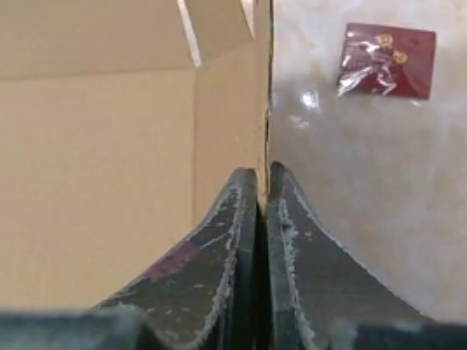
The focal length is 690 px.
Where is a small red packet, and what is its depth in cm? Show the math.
Position in the image: (384, 60)
Edges: (342, 58), (432, 66)
Span in the image = sqrt((432 - 342)**2 + (66 - 58)**2) = 90 px
Physical span ~ 6.9 cm
Distance from the camera = focal length * physical span / span in the image = 690 * 6.9 / 90 = 52.9 cm
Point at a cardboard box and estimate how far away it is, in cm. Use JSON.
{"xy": [70, 143], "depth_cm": 42.7}
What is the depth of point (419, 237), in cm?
46.6
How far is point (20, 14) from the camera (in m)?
0.441
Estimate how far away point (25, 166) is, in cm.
42.9
